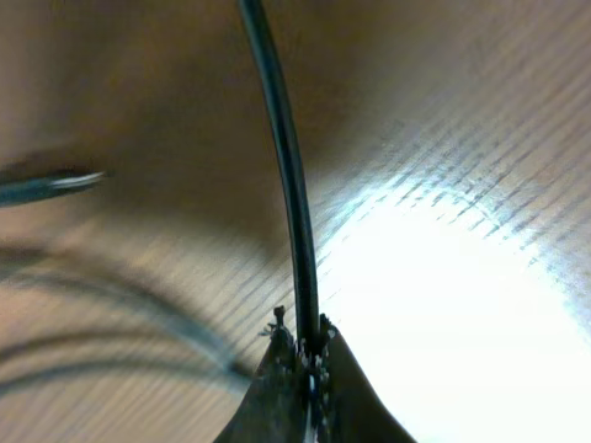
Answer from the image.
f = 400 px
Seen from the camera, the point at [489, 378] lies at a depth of 136mm.
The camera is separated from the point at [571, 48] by 96mm.
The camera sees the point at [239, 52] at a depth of 101mm.
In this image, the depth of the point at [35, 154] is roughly 114mm.
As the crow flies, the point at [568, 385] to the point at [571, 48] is 110mm.
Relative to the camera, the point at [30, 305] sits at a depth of 135mm.
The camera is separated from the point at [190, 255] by 124mm.
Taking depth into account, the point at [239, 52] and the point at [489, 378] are 131mm apart.
